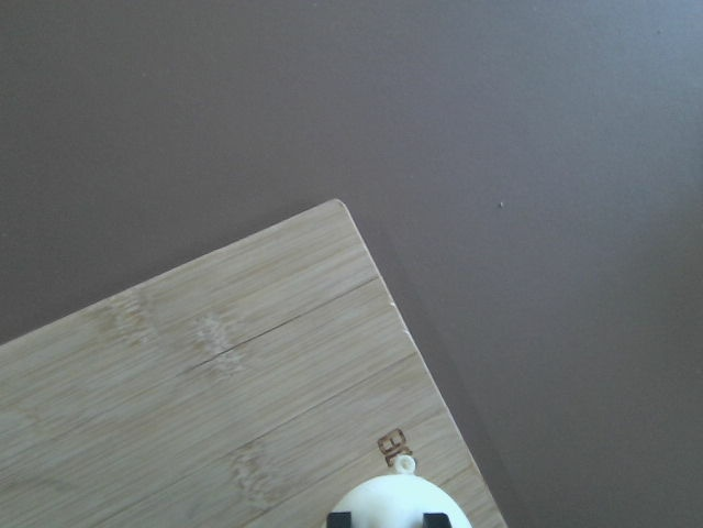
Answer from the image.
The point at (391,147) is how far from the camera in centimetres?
Approx. 21.5 cm.
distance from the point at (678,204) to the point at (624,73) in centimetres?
Approx. 6.7 cm.
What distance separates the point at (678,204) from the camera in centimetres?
Approx. 23.8 cm.
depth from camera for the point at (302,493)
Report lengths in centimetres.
Approx. 17.2 cm.
